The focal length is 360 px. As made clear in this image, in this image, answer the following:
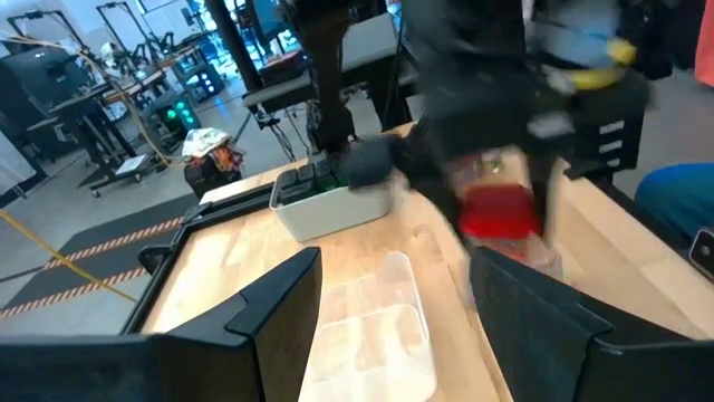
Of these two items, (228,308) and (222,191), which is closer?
(228,308)

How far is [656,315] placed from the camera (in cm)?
34.0

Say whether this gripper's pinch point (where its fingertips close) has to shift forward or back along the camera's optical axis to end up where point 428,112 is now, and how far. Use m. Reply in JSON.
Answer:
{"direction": "forward", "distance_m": 0.071}

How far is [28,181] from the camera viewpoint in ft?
16.304

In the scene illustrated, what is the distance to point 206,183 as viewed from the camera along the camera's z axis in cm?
264.4

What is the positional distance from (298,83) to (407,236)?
62.1 cm

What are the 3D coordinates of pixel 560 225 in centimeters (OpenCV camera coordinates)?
(26.2, 2.7, 47.0)

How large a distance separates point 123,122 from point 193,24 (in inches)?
60.64

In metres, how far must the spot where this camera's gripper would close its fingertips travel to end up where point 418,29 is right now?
0.159

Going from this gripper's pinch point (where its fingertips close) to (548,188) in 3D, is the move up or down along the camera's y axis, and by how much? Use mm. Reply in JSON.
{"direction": "up", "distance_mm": 29}

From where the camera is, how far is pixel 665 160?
1.541m

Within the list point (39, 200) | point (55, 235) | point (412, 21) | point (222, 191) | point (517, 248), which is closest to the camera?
point (412, 21)

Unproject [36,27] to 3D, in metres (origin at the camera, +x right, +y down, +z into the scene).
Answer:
(-3.314, -1.813, 3.673)

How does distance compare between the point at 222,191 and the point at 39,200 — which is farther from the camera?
the point at 39,200

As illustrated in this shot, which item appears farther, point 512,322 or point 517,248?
point 517,248

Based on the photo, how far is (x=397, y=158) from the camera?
24.3cm

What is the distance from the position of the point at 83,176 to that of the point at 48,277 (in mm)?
2572

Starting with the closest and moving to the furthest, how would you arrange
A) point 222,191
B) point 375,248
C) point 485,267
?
point 485,267, point 375,248, point 222,191

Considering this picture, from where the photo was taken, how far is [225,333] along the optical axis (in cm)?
6.0

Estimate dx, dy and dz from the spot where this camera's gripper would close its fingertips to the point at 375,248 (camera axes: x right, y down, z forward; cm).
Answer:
(1.3, 4.8, 44.5)

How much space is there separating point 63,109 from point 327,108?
441.0cm

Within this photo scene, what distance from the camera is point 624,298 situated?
1.194 feet

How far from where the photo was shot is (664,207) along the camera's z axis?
593 millimetres

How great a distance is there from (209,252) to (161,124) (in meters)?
4.770

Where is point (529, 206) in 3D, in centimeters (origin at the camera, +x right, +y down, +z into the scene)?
(10.9, 0.1, 23.3)

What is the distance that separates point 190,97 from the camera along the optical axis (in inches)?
196.67

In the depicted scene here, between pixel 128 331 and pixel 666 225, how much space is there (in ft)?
2.479
